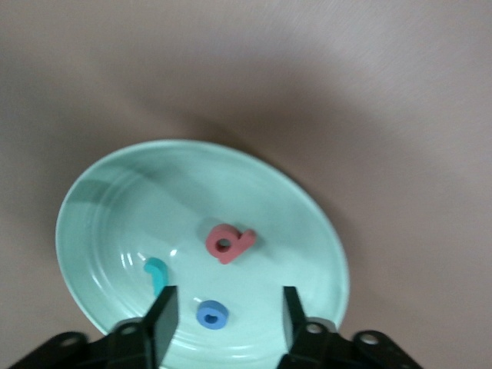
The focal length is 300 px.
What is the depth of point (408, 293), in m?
0.210
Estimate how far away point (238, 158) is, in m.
0.162
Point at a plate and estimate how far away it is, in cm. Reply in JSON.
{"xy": [151, 201], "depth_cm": 20.3}
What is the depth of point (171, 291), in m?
0.150
